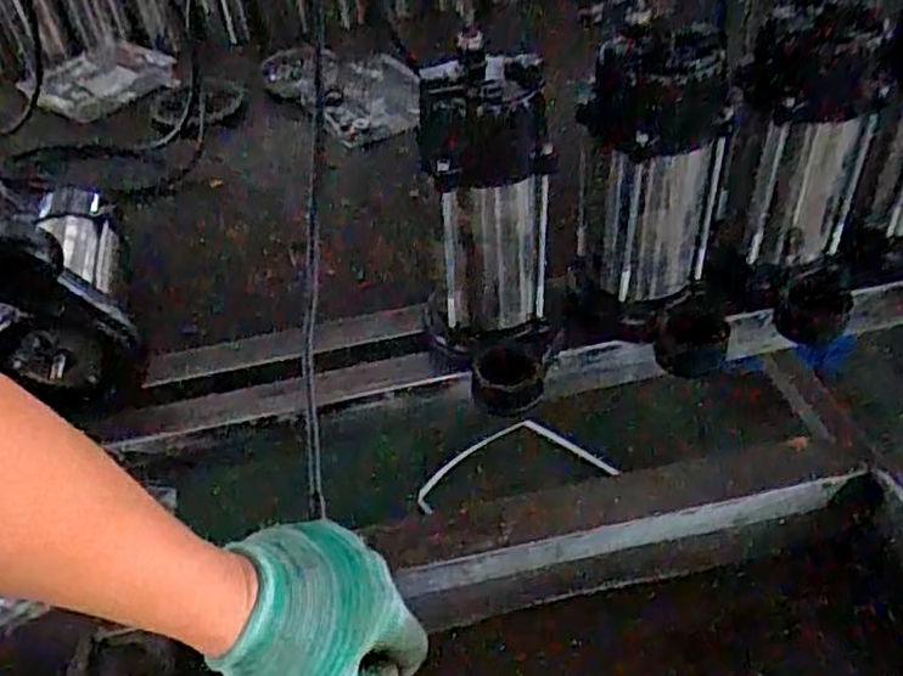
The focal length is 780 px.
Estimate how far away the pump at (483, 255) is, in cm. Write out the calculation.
Edge pixels: (485, 52), (498, 415)
Actual span ≈ 29.1 cm
Span in the image = √((498 − 485)² + (415 − 52)²) = 363 px
Distance = focal length × actual span / span in the image = 780 × 29.1 / 363 = 62.5 cm
